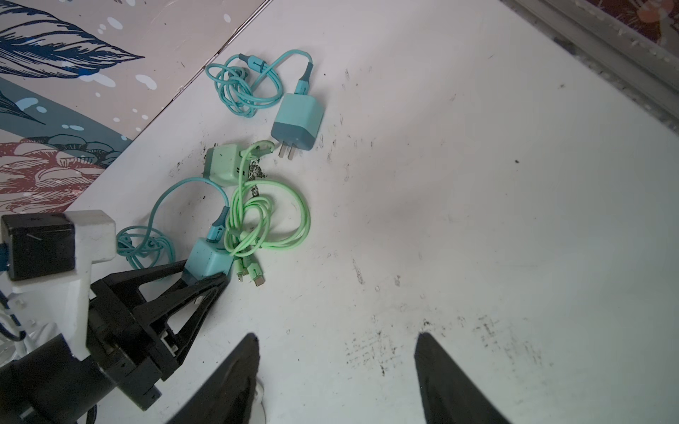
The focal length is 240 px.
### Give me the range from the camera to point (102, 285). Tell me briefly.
Maybe 204mm.

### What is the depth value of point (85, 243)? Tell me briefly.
154mm from the camera.

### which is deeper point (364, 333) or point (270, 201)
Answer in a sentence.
The farther one is point (270, 201).

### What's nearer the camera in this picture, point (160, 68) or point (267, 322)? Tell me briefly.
Should be point (267, 322).

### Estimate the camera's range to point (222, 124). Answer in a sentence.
I'd estimate 322mm.

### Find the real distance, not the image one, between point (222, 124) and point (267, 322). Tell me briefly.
roughly 245mm

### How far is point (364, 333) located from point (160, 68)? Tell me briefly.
About 476mm apart.

